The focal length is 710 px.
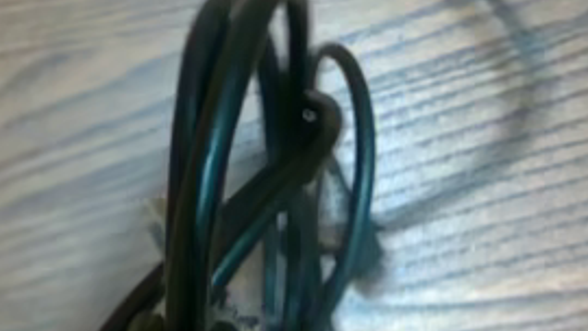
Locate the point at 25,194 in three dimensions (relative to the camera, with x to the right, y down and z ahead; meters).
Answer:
(-0.108, 0.012, 0.274)

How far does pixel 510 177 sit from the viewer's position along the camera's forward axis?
0.295m

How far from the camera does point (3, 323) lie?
267mm

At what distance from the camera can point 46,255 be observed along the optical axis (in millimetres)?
272

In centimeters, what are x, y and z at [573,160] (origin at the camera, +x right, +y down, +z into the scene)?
(11.0, -0.3, 29.8)

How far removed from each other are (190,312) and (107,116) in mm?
207

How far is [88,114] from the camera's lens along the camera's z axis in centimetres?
28.1

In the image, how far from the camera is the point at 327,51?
286mm

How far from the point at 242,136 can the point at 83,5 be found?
0.286 feet

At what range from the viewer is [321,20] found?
0.970 feet

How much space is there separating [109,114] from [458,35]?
14.7cm

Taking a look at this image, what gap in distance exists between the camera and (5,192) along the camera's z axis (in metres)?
0.273

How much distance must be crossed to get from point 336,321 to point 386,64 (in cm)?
10.4

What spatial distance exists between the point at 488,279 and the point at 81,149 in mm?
167

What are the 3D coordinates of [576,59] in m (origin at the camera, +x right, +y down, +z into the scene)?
(0.114, -0.044, 0.304)

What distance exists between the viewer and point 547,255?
0.958 ft

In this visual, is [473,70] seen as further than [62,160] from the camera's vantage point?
Yes

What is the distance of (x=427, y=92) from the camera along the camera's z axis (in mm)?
296

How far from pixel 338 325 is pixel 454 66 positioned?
114 millimetres
